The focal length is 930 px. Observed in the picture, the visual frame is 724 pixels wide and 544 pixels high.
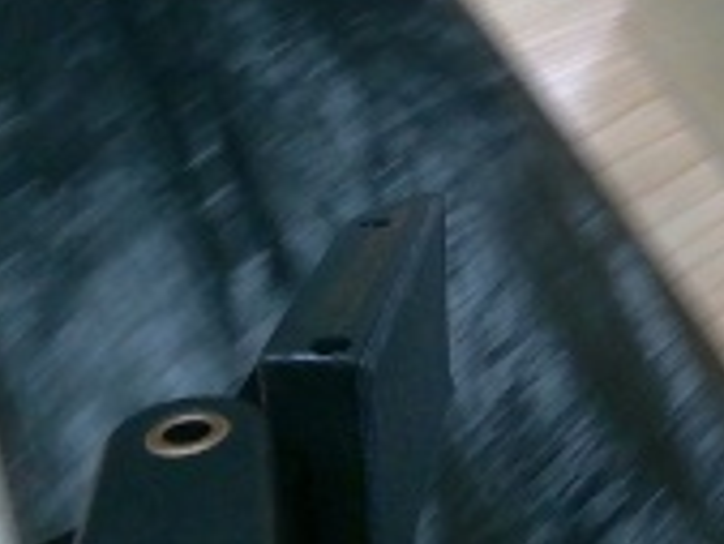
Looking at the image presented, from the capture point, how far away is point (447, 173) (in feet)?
0.61

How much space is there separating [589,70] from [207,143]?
8.3 cm

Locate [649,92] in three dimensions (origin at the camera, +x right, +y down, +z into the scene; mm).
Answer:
(64, -40, 200)

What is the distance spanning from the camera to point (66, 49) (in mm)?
207

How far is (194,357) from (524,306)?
0.193 feet

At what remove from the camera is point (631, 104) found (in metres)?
0.20

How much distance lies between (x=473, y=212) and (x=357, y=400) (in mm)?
112

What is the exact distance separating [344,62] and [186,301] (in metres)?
0.06

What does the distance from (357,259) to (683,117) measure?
0.433 ft

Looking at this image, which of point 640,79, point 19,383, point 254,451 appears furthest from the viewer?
point 640,79

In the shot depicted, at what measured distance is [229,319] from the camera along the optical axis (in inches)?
6.81

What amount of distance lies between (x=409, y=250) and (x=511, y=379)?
0.08m

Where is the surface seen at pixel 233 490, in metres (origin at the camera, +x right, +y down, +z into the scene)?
(-0.008, 0.015, 0.067)

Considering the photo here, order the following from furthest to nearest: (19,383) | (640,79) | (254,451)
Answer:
(640,79), (19,383), (254,451)

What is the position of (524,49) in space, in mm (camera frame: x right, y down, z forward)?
(37, -51, 208)

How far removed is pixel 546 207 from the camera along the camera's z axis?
185 mm

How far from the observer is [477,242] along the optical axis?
17.8 cm

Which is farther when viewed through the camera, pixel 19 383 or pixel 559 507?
pixel 19 383

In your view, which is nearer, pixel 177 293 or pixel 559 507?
pixel 559 507

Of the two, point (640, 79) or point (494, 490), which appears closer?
point (494, 490)

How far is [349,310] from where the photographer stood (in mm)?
81

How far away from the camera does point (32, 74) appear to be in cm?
20.4

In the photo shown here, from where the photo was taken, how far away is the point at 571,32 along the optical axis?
0.688 ft
